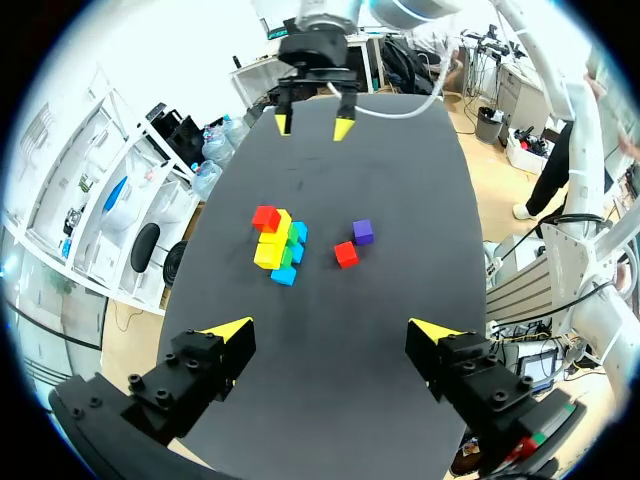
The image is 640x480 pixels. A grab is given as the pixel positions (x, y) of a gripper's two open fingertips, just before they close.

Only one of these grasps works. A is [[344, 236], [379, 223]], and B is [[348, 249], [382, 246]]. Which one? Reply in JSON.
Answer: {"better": "A", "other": "slips"}

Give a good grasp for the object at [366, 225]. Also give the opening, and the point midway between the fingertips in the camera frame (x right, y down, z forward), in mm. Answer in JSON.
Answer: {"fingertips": [[349, 238], [377, 232]], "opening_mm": 50, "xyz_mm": [60, -17, 367]}

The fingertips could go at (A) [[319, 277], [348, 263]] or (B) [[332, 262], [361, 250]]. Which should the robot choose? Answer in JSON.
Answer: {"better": "B", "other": "finger_hits_object"}

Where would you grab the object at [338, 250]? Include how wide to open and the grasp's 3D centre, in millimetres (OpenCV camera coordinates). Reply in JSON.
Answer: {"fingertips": [[332, 262], [361, 252]], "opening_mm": 51, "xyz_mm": [30, 22, 356]}

